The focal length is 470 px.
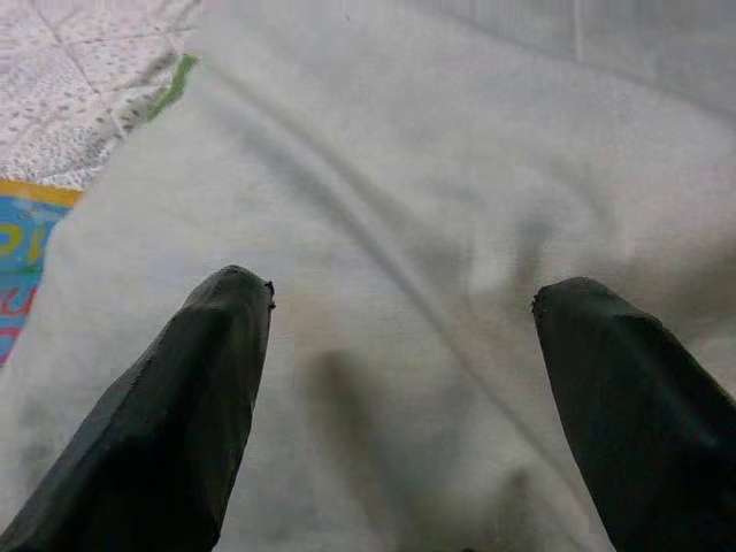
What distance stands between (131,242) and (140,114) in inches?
12.50

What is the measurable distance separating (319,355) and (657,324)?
7.4 centimetres

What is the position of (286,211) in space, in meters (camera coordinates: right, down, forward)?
(-0.022, -0.018, 0.130)

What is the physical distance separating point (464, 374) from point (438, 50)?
0.099m

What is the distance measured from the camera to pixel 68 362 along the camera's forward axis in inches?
5.89

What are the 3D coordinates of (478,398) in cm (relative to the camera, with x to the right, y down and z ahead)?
(2.5, 2.8, 10.6)

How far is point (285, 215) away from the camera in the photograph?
12.9cm

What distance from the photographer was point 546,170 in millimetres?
108

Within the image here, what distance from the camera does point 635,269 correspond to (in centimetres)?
9.4

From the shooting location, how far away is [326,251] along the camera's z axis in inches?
4.76

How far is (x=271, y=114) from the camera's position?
0.150m

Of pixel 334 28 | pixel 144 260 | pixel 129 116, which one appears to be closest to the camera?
pixel 144 260

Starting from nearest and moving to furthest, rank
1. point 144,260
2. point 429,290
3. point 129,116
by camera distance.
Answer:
point 429,290 → point 144,260 → point 129,116

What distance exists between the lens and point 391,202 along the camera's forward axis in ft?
0.390

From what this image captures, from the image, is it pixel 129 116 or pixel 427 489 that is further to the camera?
pixel 129 116

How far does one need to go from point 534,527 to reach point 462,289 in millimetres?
55

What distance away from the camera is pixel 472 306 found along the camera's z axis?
0.348 ft

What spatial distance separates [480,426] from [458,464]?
0.011m

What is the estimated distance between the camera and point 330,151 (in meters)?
0.133

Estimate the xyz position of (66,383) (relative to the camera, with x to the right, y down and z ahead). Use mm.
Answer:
(-94, 34, 149)

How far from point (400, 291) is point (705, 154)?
0.233 feet

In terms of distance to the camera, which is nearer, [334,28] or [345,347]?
[345,347]

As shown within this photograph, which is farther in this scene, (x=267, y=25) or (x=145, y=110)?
(x=145, y=110)
